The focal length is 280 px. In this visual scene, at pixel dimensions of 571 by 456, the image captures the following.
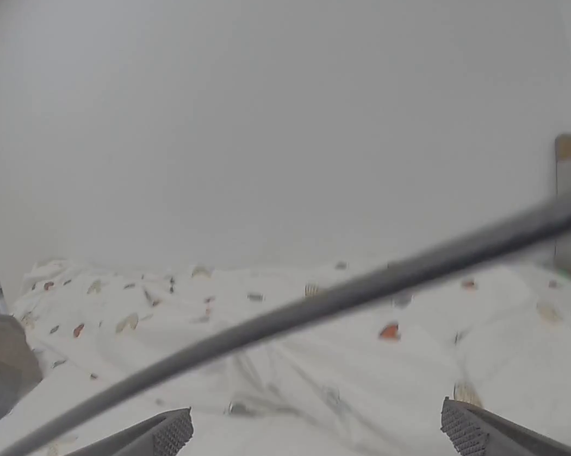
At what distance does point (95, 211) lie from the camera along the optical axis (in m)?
1.048

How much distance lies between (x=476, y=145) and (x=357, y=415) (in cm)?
81.8

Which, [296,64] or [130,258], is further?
[130,258]

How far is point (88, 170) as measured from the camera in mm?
1038

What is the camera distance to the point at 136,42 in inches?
36.49

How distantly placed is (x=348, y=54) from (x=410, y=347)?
813mm

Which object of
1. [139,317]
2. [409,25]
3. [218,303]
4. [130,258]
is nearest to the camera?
[139,317]

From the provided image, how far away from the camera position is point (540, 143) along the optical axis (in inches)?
26.13

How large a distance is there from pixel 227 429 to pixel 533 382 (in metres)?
0.346

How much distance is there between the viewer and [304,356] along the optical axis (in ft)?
1.024

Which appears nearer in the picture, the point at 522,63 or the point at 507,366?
the point at 507,366

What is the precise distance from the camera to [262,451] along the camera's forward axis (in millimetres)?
242

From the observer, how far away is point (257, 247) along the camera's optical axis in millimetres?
887

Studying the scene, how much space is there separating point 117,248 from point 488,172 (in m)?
1.328

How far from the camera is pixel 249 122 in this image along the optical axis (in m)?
0.858

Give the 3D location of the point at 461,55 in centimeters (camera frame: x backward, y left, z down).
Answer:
(-69.5, -50.9, -54.4)

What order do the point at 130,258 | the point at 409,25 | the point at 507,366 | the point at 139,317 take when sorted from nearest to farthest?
the point at 507,366
the point at 139,317
the point at 409,25
the point at 130,258

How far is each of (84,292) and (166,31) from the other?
931mm

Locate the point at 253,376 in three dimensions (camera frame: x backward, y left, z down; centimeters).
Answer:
(-31.2, 4.2, 17.8)

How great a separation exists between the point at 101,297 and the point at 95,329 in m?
0.162

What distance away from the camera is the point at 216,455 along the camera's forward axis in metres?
0.242

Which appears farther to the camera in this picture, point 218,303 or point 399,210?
point 399,210

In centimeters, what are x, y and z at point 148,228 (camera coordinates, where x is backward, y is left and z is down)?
(-98.9, 50.1, -0.7)
